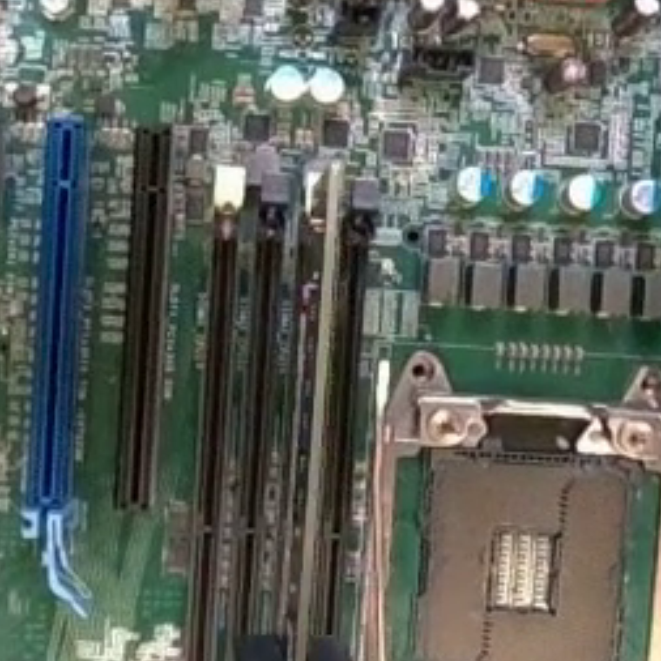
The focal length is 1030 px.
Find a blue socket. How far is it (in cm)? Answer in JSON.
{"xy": [61, 325], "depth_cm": 23.7}
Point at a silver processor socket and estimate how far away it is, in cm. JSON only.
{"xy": [523, 560], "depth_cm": 24.9}
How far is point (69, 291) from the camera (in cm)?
23.8
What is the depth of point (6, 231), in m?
0.24
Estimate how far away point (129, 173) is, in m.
0.24
